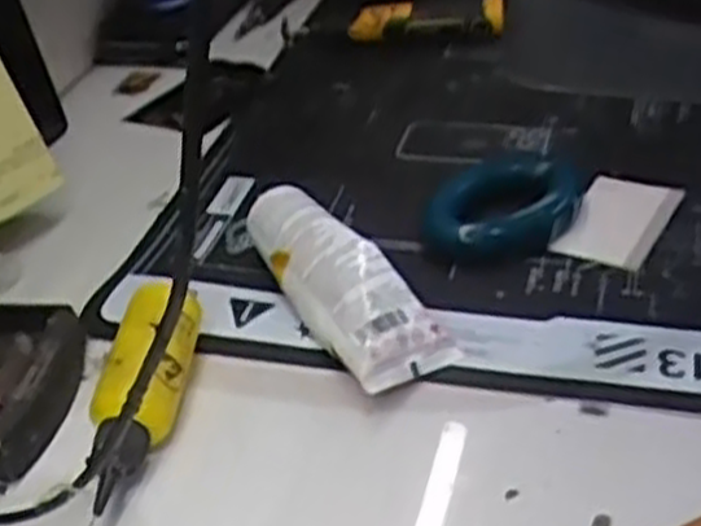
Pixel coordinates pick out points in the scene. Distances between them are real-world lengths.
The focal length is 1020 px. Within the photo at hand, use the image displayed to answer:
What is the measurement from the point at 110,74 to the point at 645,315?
477 mm

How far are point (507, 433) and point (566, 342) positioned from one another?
65 millimetres

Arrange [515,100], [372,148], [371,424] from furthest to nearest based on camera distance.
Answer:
[515,100] > [372,148] > [371,424]

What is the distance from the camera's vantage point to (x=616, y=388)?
0.46 meters

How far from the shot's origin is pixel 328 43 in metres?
0.82

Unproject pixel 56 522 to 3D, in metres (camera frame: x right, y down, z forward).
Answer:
(-0.121, 0.107, 0.418)

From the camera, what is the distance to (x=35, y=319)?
510 millimetres

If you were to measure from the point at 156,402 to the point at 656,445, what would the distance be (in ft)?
0.71

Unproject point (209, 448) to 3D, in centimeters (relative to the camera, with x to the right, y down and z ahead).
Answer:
(-6.3, 8.3, 45.5)

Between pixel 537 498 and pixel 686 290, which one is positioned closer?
pixel 537 498

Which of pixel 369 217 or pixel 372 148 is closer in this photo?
pixel 369 217

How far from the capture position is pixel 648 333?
0.49 m

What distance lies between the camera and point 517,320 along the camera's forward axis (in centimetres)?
49.9

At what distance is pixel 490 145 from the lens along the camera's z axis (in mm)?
675

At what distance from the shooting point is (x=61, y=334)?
1.613 ft

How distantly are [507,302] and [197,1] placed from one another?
1.531ft

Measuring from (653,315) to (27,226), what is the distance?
14.68 inches

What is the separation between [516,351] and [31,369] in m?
0.23

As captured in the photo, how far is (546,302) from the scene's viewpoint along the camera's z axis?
1.674 feet

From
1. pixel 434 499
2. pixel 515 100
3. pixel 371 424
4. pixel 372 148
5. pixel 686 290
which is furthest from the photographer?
pixel 515 100

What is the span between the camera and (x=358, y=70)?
80.1 cm

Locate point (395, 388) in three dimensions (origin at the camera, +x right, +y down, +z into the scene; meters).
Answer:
(0.021, 0.057, 0.462)

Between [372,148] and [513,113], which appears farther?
[513,113]
